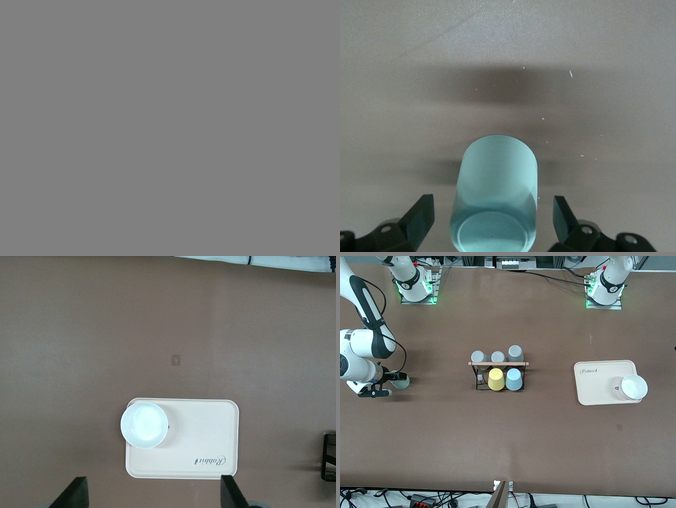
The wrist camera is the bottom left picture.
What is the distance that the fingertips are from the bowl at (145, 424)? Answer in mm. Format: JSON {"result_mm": 438}
